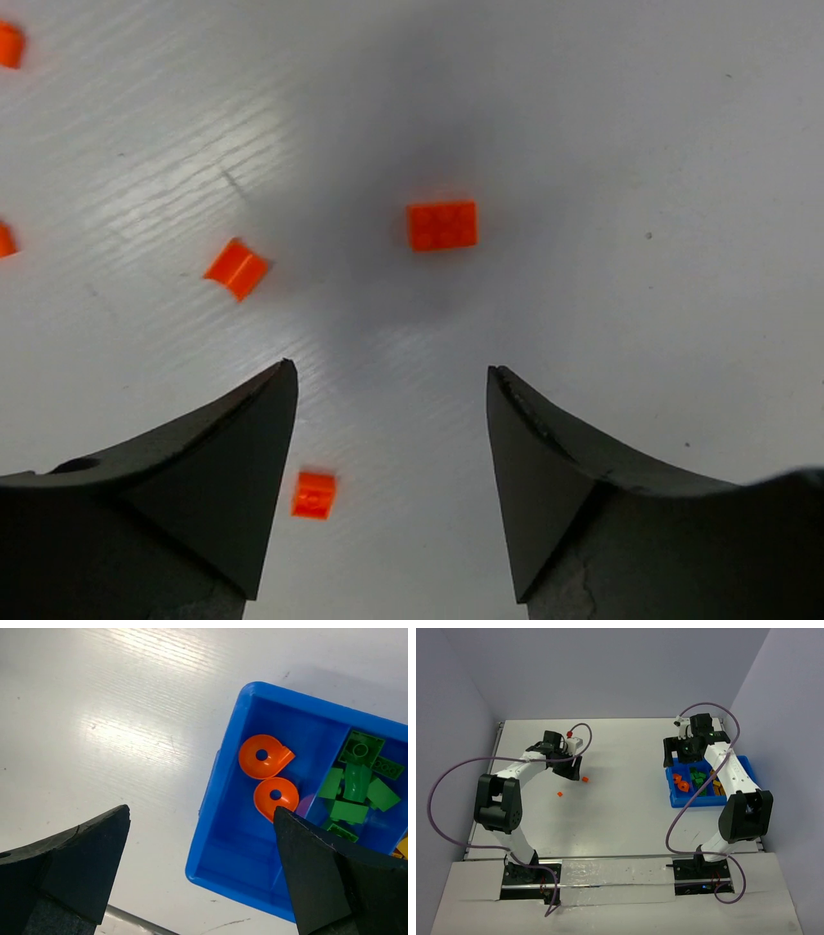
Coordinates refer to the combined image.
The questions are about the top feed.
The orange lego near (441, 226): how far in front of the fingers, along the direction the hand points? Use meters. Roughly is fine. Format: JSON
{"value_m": 0.06}
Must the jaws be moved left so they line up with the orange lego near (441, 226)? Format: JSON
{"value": false}
